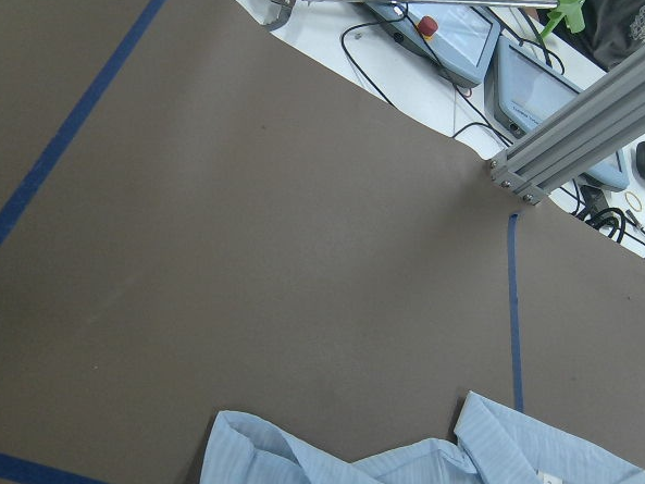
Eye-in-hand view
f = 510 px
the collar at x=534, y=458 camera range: 396 mm.
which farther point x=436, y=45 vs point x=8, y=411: Point x=436, y=45.
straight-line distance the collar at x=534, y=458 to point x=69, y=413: 337 mm.
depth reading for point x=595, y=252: 587 mm.
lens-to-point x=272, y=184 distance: 394 mm.
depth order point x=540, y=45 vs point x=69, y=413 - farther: Point x=540, y=45.
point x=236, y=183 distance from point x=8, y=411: 204 mm.
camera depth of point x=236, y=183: 377 mm.
